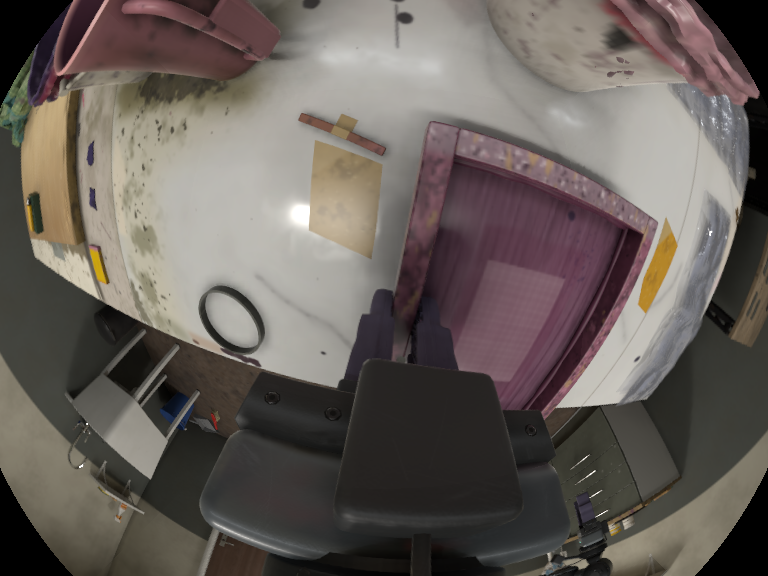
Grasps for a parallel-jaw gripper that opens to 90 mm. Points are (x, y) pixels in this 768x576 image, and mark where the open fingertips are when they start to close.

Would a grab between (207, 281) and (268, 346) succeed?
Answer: Yes

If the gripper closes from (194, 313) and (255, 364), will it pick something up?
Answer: No

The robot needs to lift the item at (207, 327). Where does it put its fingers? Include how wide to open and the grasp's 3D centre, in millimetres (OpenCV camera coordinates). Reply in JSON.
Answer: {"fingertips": [[201, 287], [263, 351]], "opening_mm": 90, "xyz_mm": [-149, 32, 218]}

